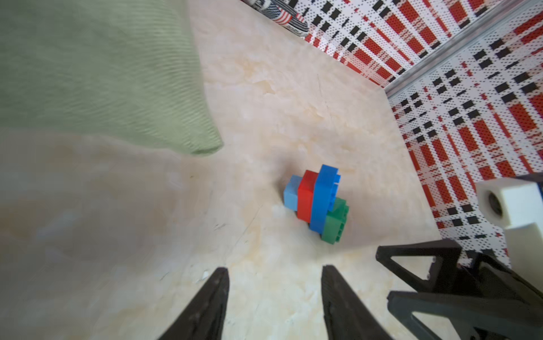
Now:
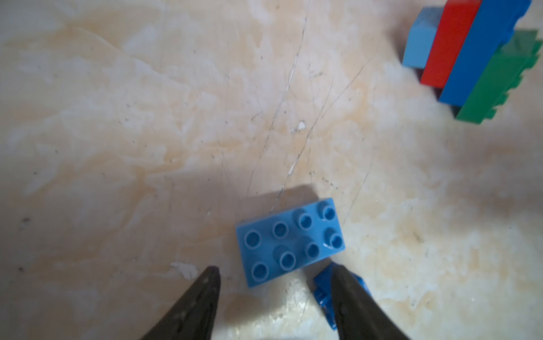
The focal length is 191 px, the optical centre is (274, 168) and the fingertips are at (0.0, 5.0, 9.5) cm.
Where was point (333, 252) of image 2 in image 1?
out of view
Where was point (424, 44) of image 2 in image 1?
[293, 200]
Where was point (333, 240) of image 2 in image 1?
out of view
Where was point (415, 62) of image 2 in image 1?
[291, 206]
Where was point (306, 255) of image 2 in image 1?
out of view
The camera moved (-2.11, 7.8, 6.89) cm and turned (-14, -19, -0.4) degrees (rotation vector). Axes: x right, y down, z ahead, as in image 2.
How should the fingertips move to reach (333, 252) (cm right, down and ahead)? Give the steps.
In image 1: out of view, so can't triangulate
Depth ≈ 11.7 cm
Right of the camera ≈ 3.6 cm
Down from the camera ≈ 4.8 cm
From the fingertips = (right, down, depth) − fingertips = (3.6, 4.8, 11.7) − (0.0, 5.0, 9.5) = (3.6, -0.2, 2.2) cm
Would the fingertips close on that exact spot? no
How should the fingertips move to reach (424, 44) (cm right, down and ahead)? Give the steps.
In image 1: (293, 200)
Lens distortion: small, but non-square pixels can throw off triangulation
Depth ≈ 16.0 cm
Right of the camera ≈ 12.6 cm
Down from the camera ≈ -9.7 cm
From the fingertips = (right, down, depth) − fingertips = (12.6, -9.7, 16.0) − (0.0, 5.0, 9.5) = (12.6, -14.7, 6.5) cm
Would the fingertips close on that exact spot? no
